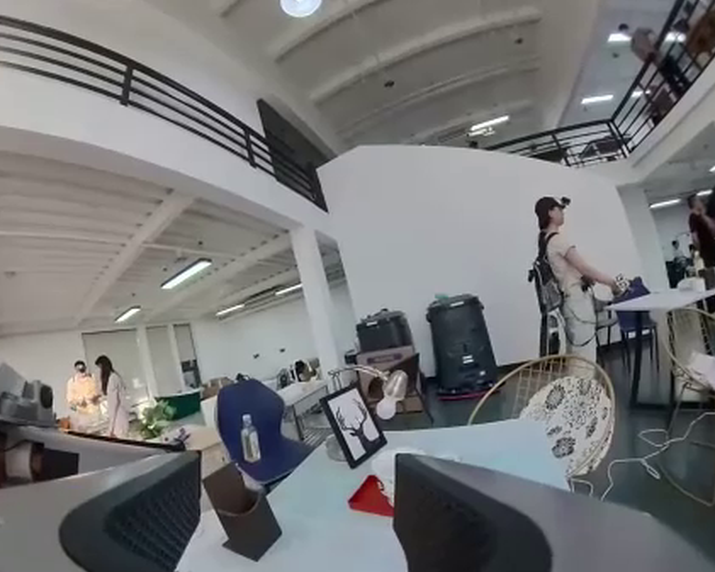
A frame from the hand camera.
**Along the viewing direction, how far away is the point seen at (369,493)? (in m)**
~0.44 m

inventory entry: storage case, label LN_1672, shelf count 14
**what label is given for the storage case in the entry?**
the storage case's label is LN_1672.

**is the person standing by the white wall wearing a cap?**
yes, a dark one

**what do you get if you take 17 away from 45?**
45 minus 17 is 28.

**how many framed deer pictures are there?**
just one

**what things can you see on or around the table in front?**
a framed deer picture, a lamp, a dark pen holder, a red tray, a blue chair and a bottle

